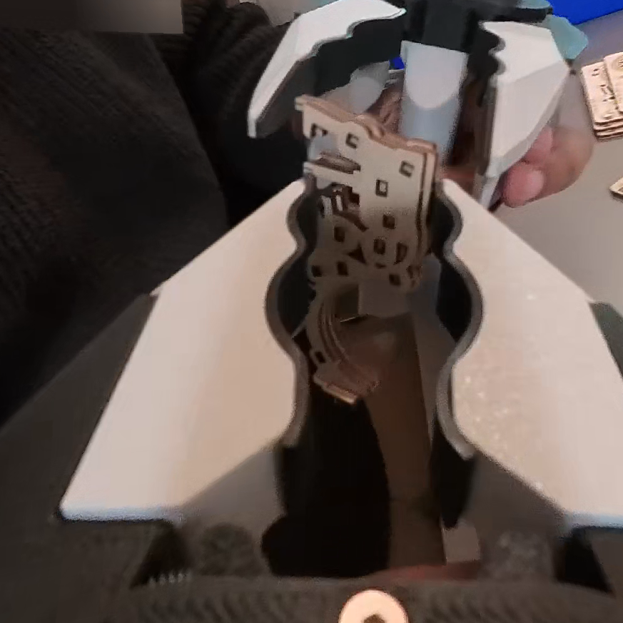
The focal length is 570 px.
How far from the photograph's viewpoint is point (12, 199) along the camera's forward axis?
0.682ft

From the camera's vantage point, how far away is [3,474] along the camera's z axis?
0.074m

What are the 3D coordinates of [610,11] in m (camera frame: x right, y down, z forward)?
(0.263, -0.265, 0.445)

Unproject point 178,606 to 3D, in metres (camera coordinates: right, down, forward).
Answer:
(-0.011, 0.025, 0.057)

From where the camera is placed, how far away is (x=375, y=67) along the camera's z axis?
201 mm

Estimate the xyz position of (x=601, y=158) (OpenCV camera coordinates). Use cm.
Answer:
(17.1, -9.1, 31.1)

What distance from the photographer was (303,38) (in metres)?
0.160

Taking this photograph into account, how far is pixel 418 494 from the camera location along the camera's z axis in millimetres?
221

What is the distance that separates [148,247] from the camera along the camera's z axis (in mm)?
264

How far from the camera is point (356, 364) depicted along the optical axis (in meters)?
0.161

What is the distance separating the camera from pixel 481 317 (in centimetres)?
8.9

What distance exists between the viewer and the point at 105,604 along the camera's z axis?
58 mm
